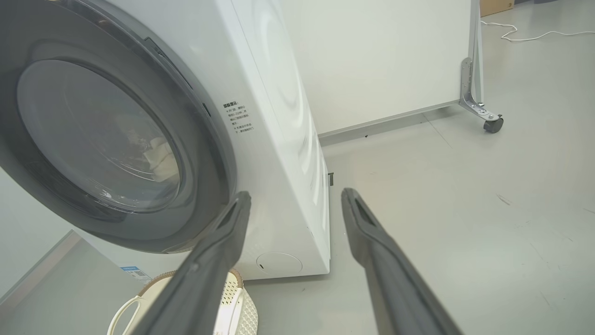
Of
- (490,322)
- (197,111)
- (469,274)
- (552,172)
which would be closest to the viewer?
(197,111)

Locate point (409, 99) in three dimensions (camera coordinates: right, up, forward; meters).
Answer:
(0.455, 0.268, 0.923)

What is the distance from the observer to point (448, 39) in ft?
2.623

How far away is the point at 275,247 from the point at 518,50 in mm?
1880

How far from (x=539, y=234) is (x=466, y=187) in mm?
207

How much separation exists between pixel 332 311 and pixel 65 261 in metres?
1.275

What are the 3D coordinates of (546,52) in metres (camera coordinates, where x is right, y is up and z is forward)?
(1.429, 0.646, 1.222)

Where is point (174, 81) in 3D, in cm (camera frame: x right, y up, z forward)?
(-14.3, 9.9, 26.6)

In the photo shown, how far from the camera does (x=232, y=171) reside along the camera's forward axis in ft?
1.174

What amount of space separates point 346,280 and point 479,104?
84.8 cm

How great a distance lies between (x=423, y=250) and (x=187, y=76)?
24.57 inches

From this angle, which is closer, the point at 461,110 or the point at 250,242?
the point at 250,242

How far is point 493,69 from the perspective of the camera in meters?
1.255

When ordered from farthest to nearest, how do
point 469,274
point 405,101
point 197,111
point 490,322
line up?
1. point 405,101
2. point 469,274
3. point 490,322
4. point 197,111

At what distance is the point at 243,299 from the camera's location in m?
0.455

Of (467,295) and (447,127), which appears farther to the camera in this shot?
(447,127)

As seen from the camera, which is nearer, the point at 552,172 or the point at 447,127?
the point at 552,172

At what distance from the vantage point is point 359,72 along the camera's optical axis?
0.865m

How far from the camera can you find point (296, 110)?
542 millimetres

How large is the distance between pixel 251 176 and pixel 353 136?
802 millimetres

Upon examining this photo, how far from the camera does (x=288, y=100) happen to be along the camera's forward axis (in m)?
0.477

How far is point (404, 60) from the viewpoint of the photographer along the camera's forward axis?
33.06 inches

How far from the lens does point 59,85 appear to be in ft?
1.185
